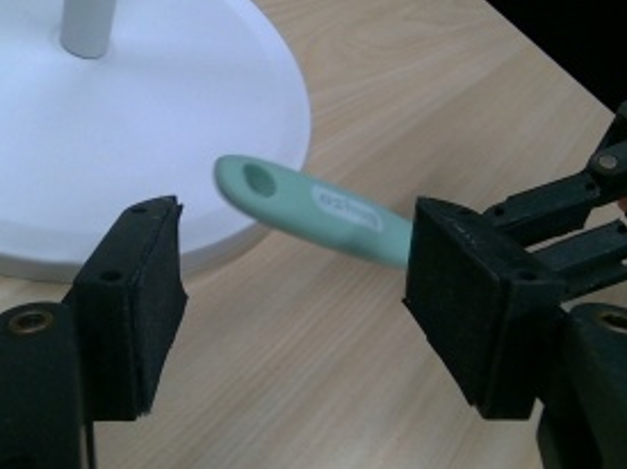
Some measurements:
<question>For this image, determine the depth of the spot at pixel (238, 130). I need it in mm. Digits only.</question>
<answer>211</answer>
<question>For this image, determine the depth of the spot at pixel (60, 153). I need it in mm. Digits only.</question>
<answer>164</answer>
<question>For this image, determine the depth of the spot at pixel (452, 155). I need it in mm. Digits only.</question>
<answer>300</answer>
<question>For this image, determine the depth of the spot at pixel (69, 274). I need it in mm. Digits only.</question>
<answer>149</answer>
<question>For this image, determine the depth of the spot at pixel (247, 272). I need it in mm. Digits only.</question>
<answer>188</answer>
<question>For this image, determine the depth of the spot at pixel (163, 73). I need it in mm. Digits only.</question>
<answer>209</answer>
